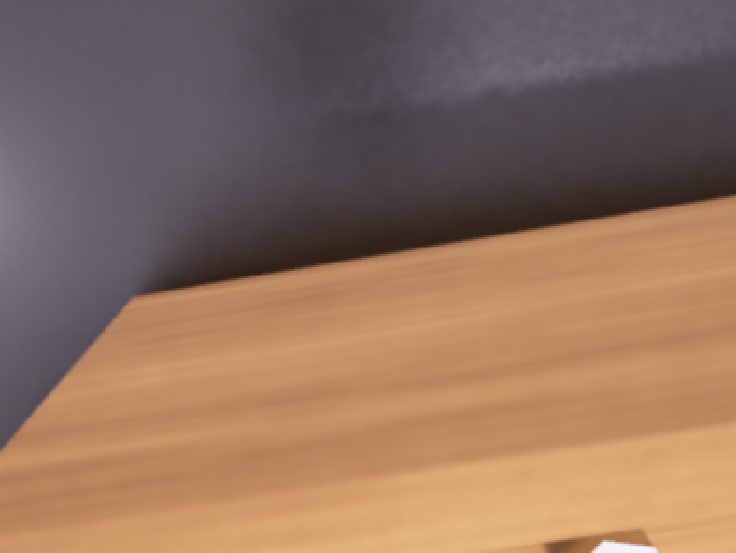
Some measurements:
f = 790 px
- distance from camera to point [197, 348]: 8.4 centimetres
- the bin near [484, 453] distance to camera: 5.4 centimetres
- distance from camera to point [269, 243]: 10.8 centimetres
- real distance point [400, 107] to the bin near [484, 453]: 6.1 centimetres
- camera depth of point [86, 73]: 10.2 centimetres
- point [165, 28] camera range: 10.0 centimetres
